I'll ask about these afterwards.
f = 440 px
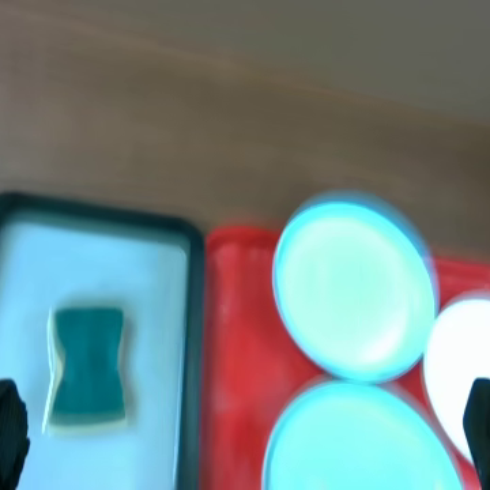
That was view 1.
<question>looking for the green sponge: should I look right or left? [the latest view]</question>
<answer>left</answer>
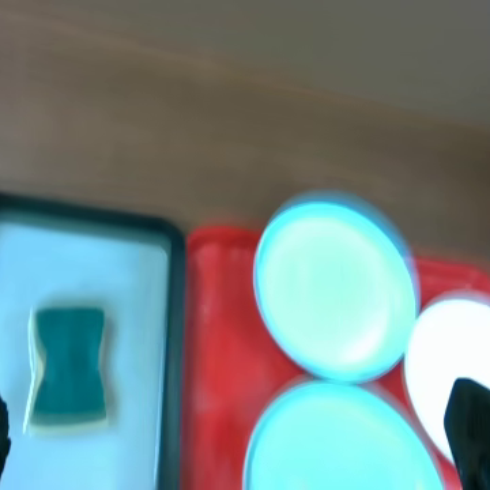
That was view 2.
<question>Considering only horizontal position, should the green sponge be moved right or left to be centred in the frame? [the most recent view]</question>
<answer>right</answer>
